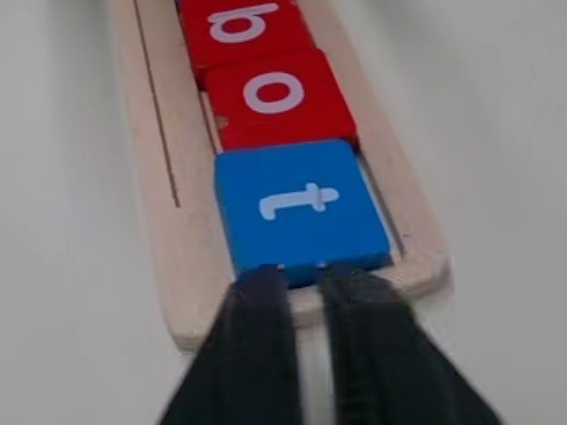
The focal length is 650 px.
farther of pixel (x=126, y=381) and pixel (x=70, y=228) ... pixel (x=70, y=228)
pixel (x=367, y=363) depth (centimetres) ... 7.1
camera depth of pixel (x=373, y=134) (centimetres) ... 14.0
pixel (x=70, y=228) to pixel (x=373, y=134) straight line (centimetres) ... 6.8
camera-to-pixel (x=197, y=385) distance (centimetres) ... 7.1
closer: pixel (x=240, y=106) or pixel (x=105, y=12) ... pixel (x=240, y=106)
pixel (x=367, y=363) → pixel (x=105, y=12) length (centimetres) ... 13.9
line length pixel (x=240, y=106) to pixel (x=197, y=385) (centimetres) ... 8.0
